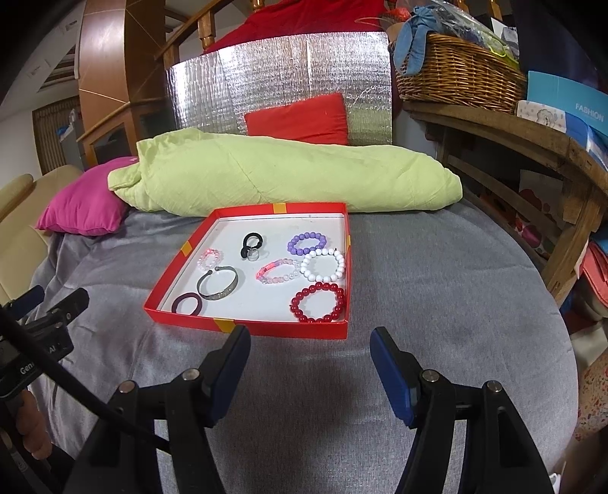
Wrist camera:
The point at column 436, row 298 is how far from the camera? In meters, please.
about 0.265 m

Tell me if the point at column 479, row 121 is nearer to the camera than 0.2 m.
no

